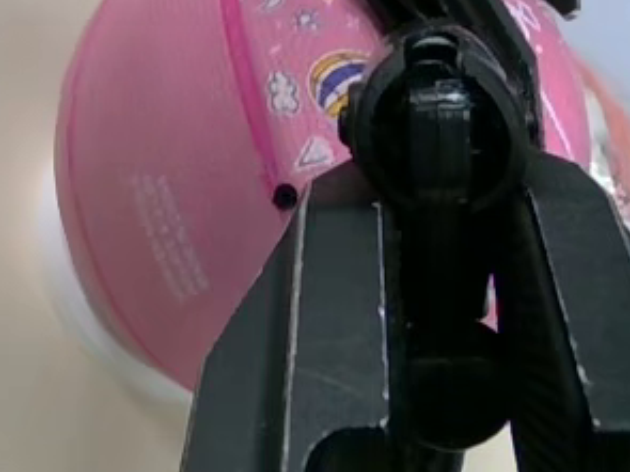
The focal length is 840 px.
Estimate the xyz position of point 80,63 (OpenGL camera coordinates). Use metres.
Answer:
(-0.065, 0.048, -0.232)

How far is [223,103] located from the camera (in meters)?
0.196

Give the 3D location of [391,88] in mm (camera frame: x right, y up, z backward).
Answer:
(8, 15, -82)

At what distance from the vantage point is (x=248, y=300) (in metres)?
0.071

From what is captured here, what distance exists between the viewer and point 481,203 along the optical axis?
8.0cm

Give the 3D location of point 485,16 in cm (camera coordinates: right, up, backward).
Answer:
(3.8, 5.0, -18.4)

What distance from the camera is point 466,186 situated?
0.079 meters

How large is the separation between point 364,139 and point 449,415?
0.093 feet

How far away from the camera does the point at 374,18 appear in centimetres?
19.1

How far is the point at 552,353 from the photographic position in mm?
67

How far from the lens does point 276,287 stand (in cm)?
7.2

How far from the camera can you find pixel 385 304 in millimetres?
69

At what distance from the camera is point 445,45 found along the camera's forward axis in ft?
0.272
